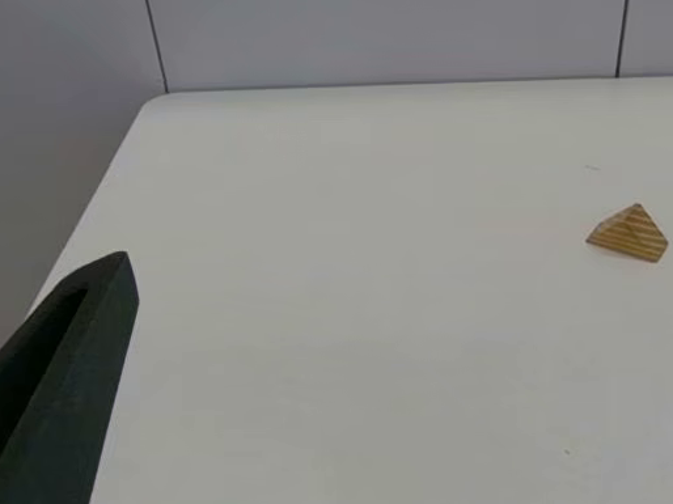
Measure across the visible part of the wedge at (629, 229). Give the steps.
True span ≈ 4.3 cm
Endpoints: (602, 221), (667, 240)
Span in pixels = sqrt((667 - 602)^2 + (240 - 221)^2) = 68 px
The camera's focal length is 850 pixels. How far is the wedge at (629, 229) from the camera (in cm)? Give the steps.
Depth = focal length * true span / span in pixels = 850 * 4.3 / 68 = 53.8 cm
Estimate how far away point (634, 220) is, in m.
0.56
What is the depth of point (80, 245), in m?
0.56
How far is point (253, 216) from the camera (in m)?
0.58
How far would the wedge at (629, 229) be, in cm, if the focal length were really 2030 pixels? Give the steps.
Depth = focal length * true span / span in pixels = 2030 * 4.3 / 68 = 128.4 cm
